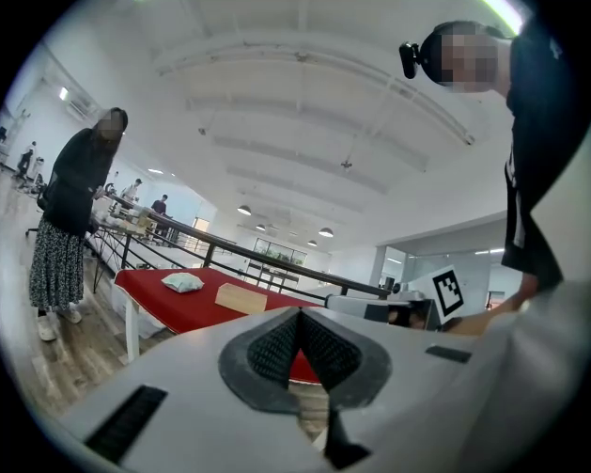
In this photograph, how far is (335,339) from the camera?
0.069m

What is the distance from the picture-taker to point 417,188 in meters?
2.517

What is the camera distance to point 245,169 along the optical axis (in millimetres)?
4877

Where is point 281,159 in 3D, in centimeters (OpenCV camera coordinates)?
(-43.1, -233.9, 396.4)

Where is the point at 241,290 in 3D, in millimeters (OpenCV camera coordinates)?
(-287, 288, 708)

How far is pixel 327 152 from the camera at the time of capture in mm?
3277

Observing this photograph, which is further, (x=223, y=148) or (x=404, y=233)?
(x=223, y=148)

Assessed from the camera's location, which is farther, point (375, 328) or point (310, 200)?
point (310, 200)

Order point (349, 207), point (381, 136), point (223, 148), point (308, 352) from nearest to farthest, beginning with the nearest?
point (308, 352) → point (381, 136) → point (223, 148) → point (349, 207)

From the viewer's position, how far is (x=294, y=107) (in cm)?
224.1

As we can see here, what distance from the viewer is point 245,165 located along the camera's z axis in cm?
461.3

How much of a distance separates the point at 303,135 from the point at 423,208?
3.145 m

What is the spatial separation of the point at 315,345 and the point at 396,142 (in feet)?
11.697

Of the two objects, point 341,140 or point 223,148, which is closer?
point 341,140

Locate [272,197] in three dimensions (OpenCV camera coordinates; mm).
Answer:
(-997, -1674, 5826)

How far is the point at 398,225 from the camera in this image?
301.6 centimetres

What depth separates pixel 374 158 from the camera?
2.888 metres

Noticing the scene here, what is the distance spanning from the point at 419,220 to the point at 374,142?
1.869 m

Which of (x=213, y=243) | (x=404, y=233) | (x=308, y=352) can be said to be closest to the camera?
(x=308, y=352)

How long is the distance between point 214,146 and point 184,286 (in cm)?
512.5

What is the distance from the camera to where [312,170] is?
4.042 m

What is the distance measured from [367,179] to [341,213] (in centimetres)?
209.3

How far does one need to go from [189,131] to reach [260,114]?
2.266 metres
